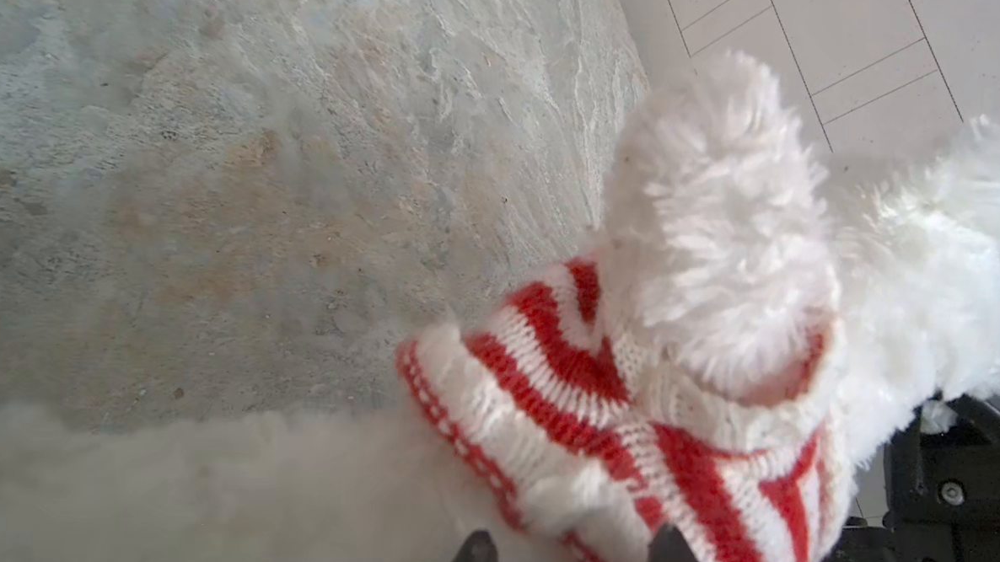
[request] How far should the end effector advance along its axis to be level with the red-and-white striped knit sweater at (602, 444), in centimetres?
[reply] 1.7
